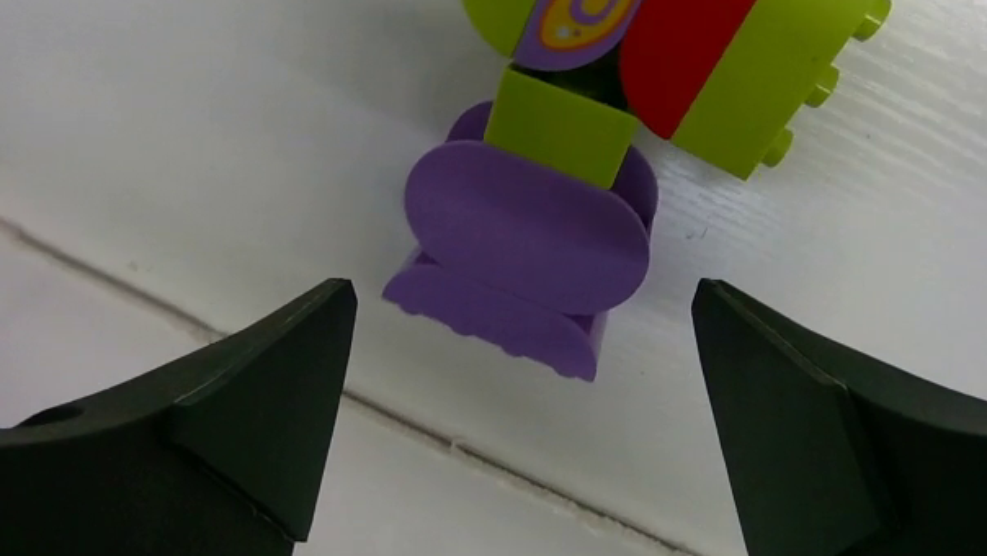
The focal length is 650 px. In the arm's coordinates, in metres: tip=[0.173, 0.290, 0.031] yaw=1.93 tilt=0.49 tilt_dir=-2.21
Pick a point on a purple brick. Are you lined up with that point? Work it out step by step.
Purple brick: at (515, 244)
Spot straight below the gripper: (537, 260)
Offset right in the picture ≈ -0.005 m
Offset up in the picture ≈ 0.004 m
Picture right, in the arm's axes = (cos(yaw), sin(yaw)) = (cos(1.93), sin(1.93)) = (-0.352, 0.936)
Picture up, in the arm's axes = (-sin(yaw), cos(yaw)) = (-0.936, -0.352)
Move = offset right × picture right + offset up × picture up = -0.005 × (-0.352, 0.936) + 0.004 × (-0.936, -0.352) = (-0.002, -0.006) m
Target = tip + move = (0.173, 0.290) + (-0.002, -0.006) = (0.171, 0.284) m
Length of the move = √((-0.002)² + (-0.006)²) = 0.006 m
Lined up (within 0.02 m)? 0.006 < 0.02, so yes
